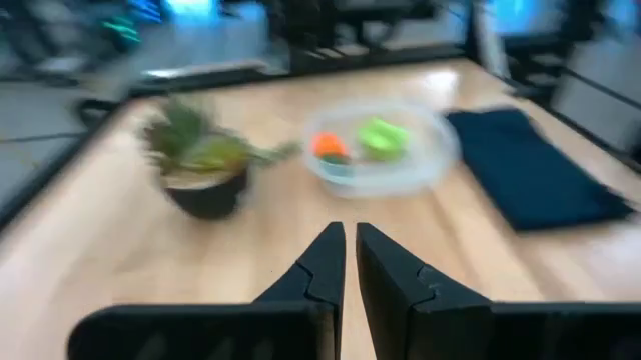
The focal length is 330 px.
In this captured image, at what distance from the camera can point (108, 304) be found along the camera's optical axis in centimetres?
28.3

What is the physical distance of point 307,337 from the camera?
0.118 feet

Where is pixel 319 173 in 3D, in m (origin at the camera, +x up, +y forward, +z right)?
(0.010, 0.337, -0.003)

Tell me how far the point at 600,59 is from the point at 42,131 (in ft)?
14.198

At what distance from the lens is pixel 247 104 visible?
602 millimetres

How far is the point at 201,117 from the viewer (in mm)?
357

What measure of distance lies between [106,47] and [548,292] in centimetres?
461.5

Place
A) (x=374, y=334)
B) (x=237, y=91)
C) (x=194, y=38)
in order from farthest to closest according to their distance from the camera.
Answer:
(x=194, y=38) > (x=237, y=91) > (x=374, y=334)

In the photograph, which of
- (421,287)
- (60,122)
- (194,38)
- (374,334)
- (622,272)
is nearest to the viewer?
(421,287)

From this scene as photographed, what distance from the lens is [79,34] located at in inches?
130.90

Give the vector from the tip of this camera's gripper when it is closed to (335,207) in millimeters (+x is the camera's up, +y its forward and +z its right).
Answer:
(-7, 245, 3)

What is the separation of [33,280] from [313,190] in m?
0.296

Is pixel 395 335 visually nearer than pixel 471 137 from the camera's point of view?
Yes

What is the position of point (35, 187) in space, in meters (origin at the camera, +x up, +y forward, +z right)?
(-0.006, 0.436, -0.391)

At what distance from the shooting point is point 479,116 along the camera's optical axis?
45.3 centimetres

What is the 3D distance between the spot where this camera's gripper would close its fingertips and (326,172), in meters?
0.229

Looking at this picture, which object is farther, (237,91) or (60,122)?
(60,122)

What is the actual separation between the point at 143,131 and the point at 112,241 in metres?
0.125

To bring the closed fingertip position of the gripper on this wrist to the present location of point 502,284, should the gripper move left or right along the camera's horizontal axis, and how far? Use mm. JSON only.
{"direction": "right", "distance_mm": 133}

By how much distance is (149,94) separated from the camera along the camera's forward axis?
677mm

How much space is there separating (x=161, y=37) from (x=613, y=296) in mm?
4885

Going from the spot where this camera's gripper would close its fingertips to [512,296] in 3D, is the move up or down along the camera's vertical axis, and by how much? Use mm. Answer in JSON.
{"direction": "down", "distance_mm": 68}

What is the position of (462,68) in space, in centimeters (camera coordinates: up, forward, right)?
(22.7, 63.7, 27.4)

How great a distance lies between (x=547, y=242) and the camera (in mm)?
284

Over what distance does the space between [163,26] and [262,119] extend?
493.2cm

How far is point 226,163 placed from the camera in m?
0.318

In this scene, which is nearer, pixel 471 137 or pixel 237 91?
pixel 471 137
